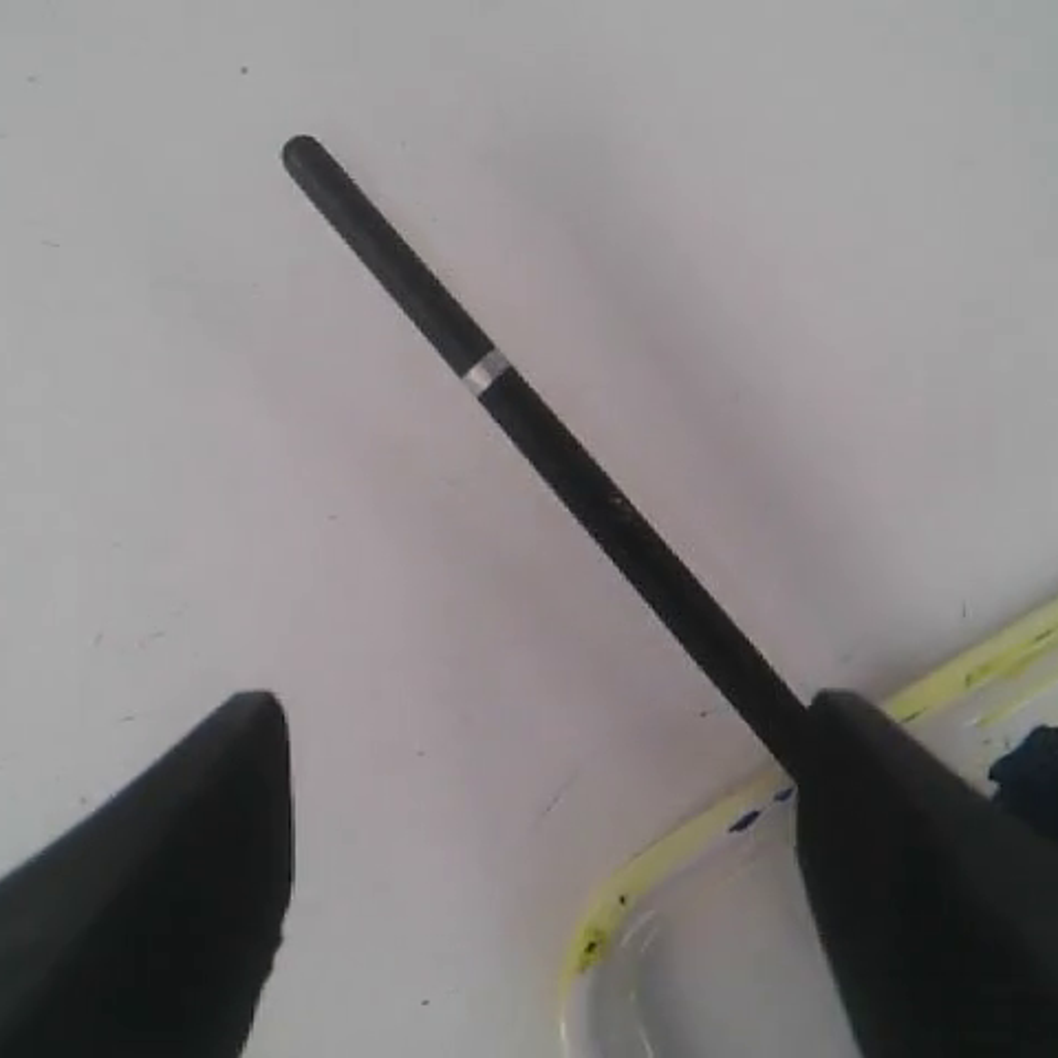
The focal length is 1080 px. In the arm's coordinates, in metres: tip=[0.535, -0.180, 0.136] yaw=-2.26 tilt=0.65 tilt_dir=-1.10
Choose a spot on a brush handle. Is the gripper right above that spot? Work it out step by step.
Brush handle: pixel (576, 479)
Going straight down, the gripper lands at: (383, 753)
Error right in the picture ~ 0.031 m
Error up in the picture ~ 0.052 m
Picture right, in the arm's axes = (cos(yaw), sin(yaw)) = (cos(-2.26), sin(-2.26)) = (-0.636, -0.772)
Picture up, in the arm's axes = (-sin(yaw), cos(yaw)) = (0.772, -0.636)
Move = error right * picture right + error up * picture up = 0.031 * (-0.636, -0.772) + 0.052 * (0.772, -0.636) = (0.020, -0.057) m
Goal = tip + move = (0.535, -0.180) + (0.020, -0.057) = (0.555, -0.237) m
Length of the move = sqrt(0.020**2 + (-0.057)**2) = 0.060 m
Lined up (within 0.02 m)? 0.060 >= 0.02, so no
